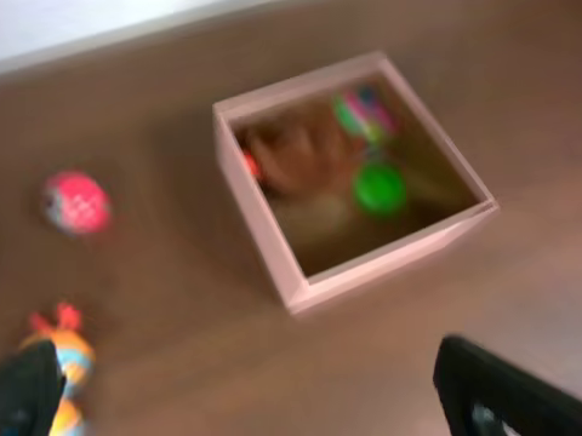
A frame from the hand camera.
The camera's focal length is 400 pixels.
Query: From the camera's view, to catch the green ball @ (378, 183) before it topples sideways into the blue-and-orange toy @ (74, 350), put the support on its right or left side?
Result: left
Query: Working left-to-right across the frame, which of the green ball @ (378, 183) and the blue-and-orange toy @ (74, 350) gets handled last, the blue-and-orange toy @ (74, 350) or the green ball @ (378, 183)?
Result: the green ball
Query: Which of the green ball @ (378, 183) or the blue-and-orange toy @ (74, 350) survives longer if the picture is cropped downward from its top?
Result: the blue-and-orange toy
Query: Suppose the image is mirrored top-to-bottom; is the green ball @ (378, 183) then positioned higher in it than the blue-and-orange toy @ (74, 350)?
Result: no
